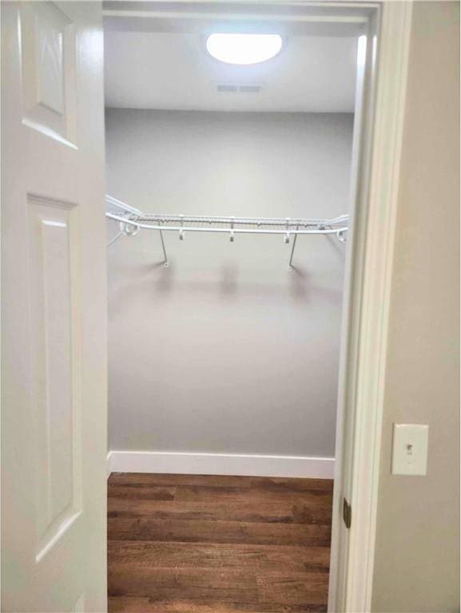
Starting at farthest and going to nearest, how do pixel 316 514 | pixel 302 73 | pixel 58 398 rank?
1. pixel 316 514
2. pixel 302 73
3. pixel 58 398

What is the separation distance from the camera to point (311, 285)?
8.20ft

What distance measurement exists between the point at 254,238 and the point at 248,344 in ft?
2.36

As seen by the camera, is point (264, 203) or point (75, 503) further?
point (264, 203)

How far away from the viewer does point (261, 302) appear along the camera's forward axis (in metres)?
2.53

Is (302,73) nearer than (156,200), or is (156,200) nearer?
(302,73)

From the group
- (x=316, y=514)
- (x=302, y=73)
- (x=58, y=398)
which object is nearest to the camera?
(x=58, y=398)

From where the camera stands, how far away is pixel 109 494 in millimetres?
2418

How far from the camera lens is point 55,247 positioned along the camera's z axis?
0.73 meters

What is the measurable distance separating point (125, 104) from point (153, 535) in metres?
2.54

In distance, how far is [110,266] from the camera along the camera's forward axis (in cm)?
250

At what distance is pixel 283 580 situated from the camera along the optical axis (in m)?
1.81

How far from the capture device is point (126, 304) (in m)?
2.54

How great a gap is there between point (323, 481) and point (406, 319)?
2.14 m

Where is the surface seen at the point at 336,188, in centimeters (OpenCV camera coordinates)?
(69, -77, 244)

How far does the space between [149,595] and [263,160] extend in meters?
2.45

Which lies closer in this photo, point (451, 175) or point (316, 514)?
point (451, 175)

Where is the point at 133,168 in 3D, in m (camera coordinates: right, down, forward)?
(-0.63, -0.90, 2.43)

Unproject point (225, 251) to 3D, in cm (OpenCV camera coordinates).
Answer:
(-3, -37, 249)

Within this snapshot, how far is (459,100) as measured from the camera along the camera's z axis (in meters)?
0.80

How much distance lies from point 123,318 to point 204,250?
73 cm

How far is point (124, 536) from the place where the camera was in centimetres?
206

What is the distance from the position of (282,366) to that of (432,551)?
1715 mm
